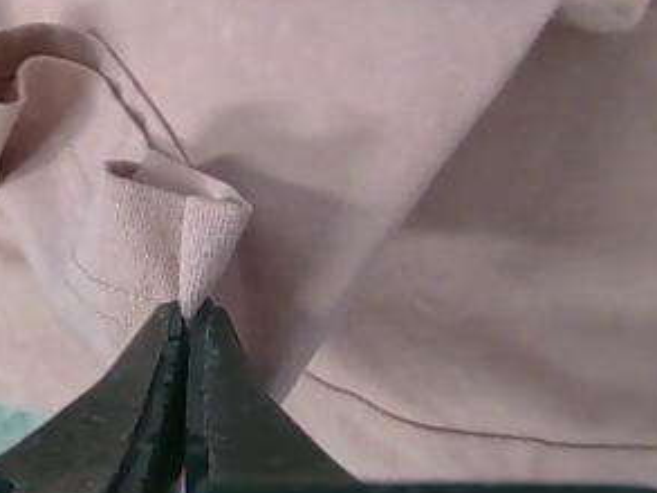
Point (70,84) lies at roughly 8.8 inches from the camera.
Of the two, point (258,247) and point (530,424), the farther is point (530,424).
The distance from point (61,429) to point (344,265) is 3.7 inches.
